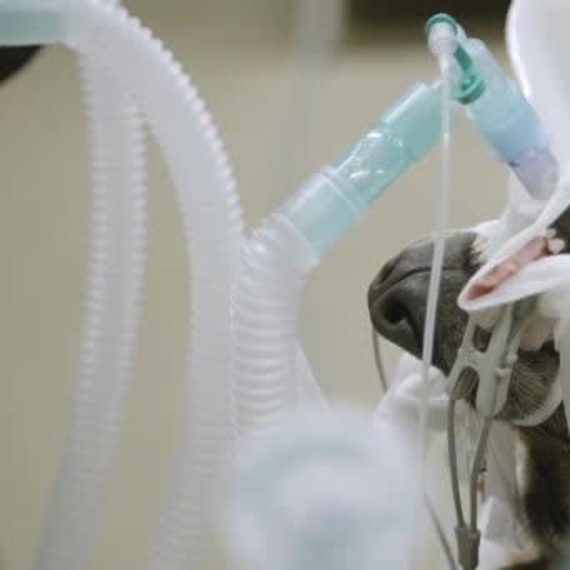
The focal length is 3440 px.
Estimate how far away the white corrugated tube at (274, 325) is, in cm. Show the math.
Endpoints: (277, 212), (266, 422)
Actual size ~ 8.6 cm
Size in pixels = sqrt((277 - 266)**2 + (422 - 212)**2) = 210 px
Distance from the camera = focal length * actual size / size in pixels = 3440 * 8.6 / 210 = 140.9 cm
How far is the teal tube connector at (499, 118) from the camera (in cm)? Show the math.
Endpoints: (431, 17), (554, 187)
Actual size ~ 9.2 cm
Size in pixels = sqrt((554 - 431)**2 + (187 - 17)**2) = 210 px
Distance from the camera = focal length * actual size / size in pixels = 3440 * 9.2 / 210 = 150.7 cm
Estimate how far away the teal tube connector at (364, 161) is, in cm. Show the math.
Endpoints: (296, 230), (440, 88)
Actual size ~ 8.5 cm
Size in pixels = sqrt((440 - 296)**2 + (230 - 88)**2) = 202 px
Distance from the camera = focal length * actual size / size in pixels = 3440 * 8.5 / 202 = 144.8 cm
